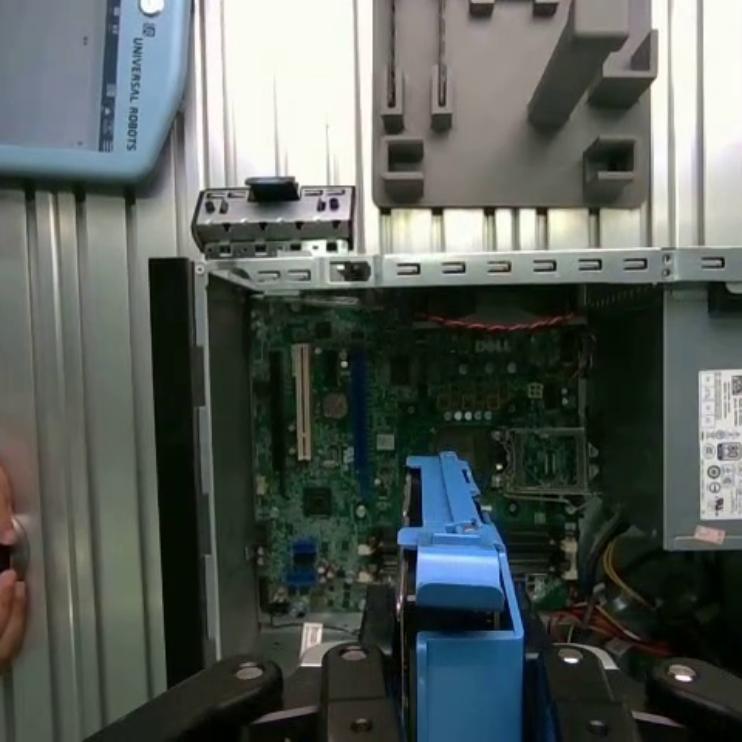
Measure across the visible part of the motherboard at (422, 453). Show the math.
Physical span: about 24.6 cm
Edge pixels: (254, 458), (590, 450)
Span in the image = sqrt((590 - 254)^2 + (458 - 450)^2) = 336 px
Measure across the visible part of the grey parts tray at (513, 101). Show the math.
Physical span: about 20.5 cm
Edge pixels: (374, 104), (648, 104)
Span in the image = 648 - 374 = 274 px
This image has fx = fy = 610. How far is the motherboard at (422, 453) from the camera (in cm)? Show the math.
Distance = focal length * physical span / span in the image = 610 * 24.6 / 336 = 44.7 cm
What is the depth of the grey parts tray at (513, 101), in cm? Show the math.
Distance = focal length * physical span / span in the image = 610 * 20.5 / 274 = 45.6 cm
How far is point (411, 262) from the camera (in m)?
0.30
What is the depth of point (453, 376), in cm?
45.5
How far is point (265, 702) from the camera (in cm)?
10.0
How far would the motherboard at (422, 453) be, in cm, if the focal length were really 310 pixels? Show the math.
Distance = focal length * physical span / span in the image = 310 * 24.6 / 336 = 22.7 cm
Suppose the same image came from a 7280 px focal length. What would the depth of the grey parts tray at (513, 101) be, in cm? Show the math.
Distance = focal length * physical span / span in the image = 7280 * 20.5 / 274 = 544.7 cm
